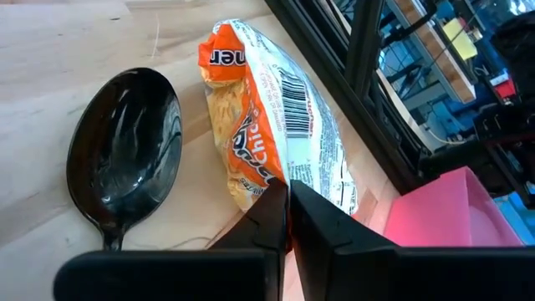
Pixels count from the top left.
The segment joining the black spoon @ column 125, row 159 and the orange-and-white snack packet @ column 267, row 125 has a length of 0.054 m.
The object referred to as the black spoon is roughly 0.064 m long.
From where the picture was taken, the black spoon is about 0.098 m away.
